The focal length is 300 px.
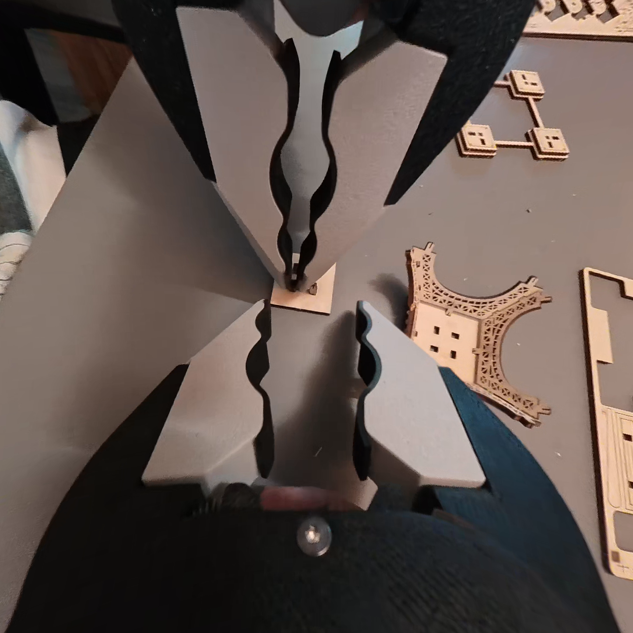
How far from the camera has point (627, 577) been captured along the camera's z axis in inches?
5.28

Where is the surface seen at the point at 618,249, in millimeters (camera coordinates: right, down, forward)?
(204, -45, 206)

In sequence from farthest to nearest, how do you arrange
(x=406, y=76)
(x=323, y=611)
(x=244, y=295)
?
(x=244, y=295), (x=406, y=76), (x=323, y=611)

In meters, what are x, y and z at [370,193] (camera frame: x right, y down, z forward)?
(0.018, -0.041, 0.100)

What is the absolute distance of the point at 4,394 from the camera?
125 mm

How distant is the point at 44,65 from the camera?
1107 millimetres

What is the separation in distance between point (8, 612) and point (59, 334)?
0.105 metres

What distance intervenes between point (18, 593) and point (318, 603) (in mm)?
141

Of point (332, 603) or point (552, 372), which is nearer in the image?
point (332, 603)

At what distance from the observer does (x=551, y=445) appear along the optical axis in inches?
6.04

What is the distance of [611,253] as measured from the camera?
0.203 m

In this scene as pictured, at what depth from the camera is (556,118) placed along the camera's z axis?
24.2 cm

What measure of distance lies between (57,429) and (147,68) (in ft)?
0.453

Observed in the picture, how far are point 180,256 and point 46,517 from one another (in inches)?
4.94

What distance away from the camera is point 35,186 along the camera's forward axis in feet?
0.690

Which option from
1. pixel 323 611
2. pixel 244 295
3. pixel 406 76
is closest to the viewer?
pixel 323 611

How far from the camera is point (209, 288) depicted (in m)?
0.155

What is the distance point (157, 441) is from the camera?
6.7 cm

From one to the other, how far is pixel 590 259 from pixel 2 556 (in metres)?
0.339

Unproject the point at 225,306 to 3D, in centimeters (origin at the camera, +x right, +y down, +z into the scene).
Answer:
(-4.7, -0.5, 15.3)

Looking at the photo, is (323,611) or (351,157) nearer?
(323,611)

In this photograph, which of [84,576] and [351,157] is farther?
[351,157]

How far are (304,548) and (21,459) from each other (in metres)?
0.140
